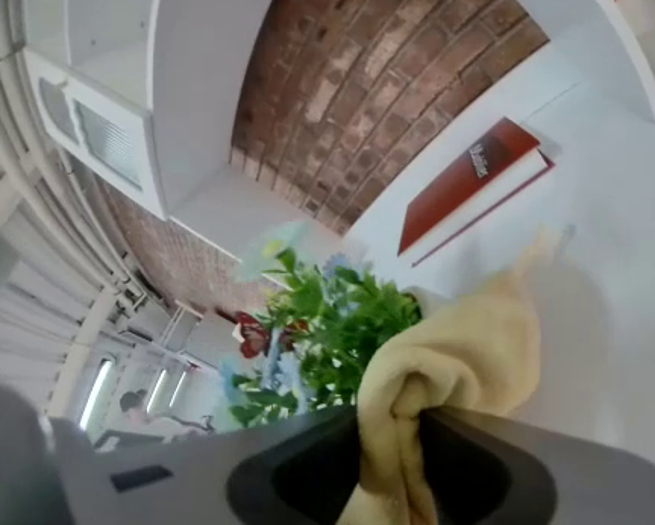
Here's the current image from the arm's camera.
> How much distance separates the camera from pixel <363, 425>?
0.085 m
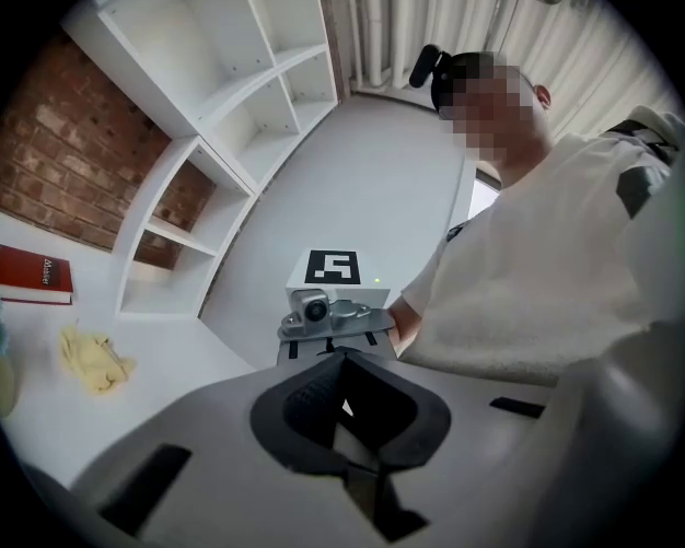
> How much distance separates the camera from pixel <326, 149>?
0.921 m
